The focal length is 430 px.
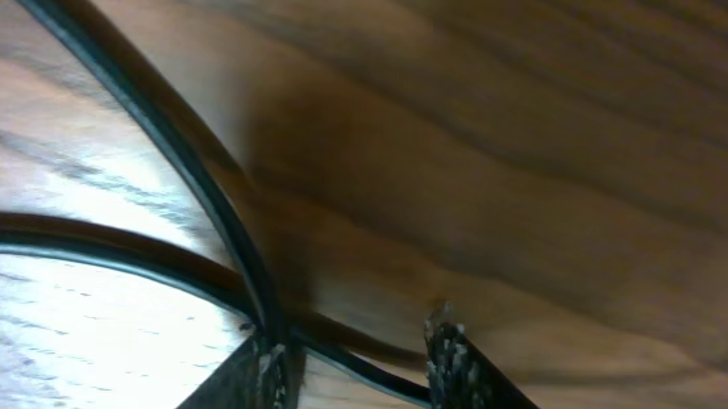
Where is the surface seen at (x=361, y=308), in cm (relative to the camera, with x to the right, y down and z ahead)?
(-0.1, 2.3, 9.6)

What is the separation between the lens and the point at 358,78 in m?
0.079

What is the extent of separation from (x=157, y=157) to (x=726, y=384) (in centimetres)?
16.0

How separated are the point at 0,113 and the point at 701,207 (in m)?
0.146

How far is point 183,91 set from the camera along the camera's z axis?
75 millimetres

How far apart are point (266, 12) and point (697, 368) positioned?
5.58 inches

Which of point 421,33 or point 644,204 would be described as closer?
point 421,33

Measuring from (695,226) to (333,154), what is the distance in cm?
8.8

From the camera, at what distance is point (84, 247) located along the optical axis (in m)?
0.080

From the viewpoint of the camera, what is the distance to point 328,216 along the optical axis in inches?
3.43

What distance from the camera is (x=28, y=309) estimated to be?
0.083 meters

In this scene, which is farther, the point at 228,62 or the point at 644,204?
the point at 644,204

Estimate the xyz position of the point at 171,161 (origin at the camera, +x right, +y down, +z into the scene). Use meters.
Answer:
(-0.036, -0.008, 0.077)

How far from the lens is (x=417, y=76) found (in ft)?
0.266

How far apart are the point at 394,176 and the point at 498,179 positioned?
22 mm

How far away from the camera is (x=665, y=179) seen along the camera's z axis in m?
0.098

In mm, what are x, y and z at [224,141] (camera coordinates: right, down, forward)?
(-26, -12, 79)

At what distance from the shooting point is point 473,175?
0.090m

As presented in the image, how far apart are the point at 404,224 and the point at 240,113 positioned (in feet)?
0.130

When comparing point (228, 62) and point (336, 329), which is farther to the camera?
point (336, 329)

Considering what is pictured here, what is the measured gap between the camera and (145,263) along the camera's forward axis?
8.4 cm
